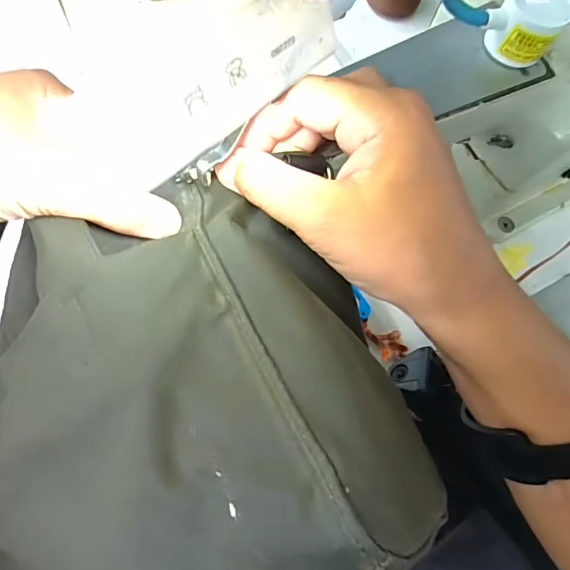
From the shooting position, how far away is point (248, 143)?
0.21 m

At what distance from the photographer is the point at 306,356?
16.5 cm

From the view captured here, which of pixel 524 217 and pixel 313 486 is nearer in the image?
pixel 313 486

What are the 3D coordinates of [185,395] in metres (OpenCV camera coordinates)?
(-0.035, 0.039, 0.161)

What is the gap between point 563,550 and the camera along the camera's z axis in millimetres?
243

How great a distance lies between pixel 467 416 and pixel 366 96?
0.551 feet

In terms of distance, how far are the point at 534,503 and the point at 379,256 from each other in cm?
16.6

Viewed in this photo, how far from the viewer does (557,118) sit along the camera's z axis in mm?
287

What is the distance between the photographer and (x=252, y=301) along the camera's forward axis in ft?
0.59

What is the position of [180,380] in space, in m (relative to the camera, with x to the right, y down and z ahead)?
(-0.038, 0.034, 0.163)

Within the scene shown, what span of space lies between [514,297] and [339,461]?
0.348 ft

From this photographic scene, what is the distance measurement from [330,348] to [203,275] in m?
0.06

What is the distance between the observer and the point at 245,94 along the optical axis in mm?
110

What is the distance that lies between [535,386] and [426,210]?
96 millimetres

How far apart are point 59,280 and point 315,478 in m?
0.13

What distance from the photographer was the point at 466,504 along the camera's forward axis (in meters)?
0.40

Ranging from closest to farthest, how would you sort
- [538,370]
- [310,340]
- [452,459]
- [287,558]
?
1. [287,558]
2. [310,340]
3. [538,370]
4. [452,459]

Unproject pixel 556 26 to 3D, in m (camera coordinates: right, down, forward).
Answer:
(0.147, -0.140, 0.241)

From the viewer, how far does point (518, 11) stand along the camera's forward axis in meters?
0.24

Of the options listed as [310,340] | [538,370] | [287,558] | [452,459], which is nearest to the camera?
[287,558]

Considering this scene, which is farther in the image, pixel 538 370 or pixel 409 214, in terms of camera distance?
pixel 538 370

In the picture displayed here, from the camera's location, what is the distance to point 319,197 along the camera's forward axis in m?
0.18
